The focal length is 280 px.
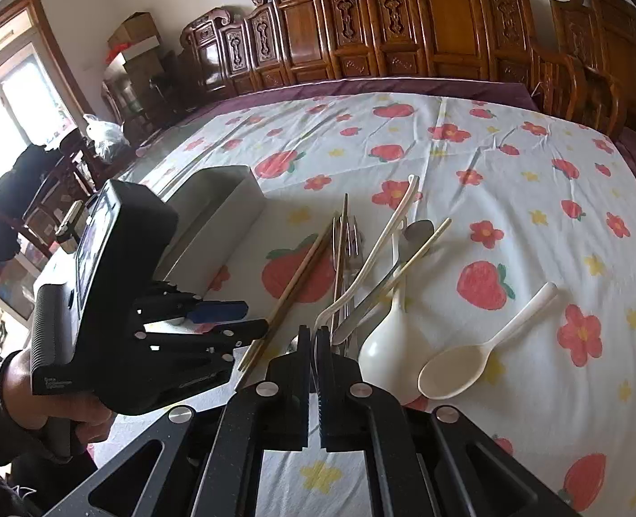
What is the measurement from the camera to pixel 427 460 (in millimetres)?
59

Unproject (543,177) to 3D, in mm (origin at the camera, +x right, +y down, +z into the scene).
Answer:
(294, -108, 261)

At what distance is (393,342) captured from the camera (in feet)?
0.573

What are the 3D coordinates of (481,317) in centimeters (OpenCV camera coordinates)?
(12.9, 4.5, 18.8)

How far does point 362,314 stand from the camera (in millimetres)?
215

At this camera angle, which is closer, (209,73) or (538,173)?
(538,173)

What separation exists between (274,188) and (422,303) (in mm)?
257

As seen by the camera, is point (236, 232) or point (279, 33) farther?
point (279, 33)

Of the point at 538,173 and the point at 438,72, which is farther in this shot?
the point at 438,72

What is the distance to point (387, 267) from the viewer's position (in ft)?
0.794

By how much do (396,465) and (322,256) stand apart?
22.9 centimetres

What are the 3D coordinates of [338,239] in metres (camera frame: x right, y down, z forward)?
(0.021, -0.019, 0.279)

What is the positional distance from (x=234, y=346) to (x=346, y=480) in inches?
4.71

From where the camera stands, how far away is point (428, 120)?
1.332 ft

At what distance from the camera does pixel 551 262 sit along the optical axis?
19.3 cm

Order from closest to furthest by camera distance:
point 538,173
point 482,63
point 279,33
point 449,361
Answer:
point 449,361 < point 538,173 < point 482,63 < point 279,33

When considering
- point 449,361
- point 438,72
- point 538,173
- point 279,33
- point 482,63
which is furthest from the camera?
point 279,33

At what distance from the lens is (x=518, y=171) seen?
0.911ft

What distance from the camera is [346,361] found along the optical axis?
0.319 feet

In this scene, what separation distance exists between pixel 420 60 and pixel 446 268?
1.102 m

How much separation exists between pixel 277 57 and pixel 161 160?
94.4cm

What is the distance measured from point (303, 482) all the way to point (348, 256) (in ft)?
0.650

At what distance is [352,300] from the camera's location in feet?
0.737
